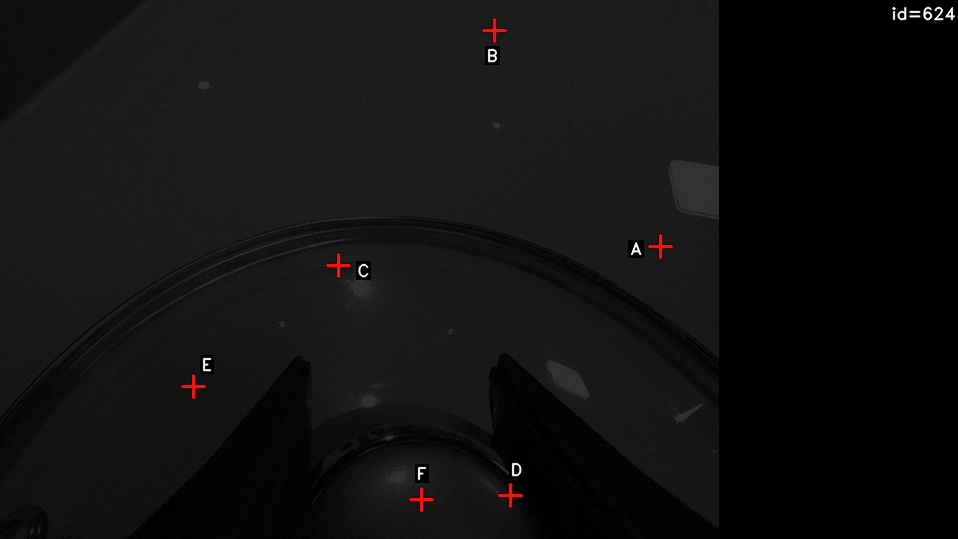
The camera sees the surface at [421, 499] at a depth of 7.1 cm.
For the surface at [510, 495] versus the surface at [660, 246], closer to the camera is the surface at [510, 495].
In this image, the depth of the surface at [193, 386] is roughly 16.0 cm.
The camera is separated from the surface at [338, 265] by 18.5 cm.
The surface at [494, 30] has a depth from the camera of 30.4 cm.
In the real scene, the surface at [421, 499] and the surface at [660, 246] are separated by 16.9 cm, point to point.
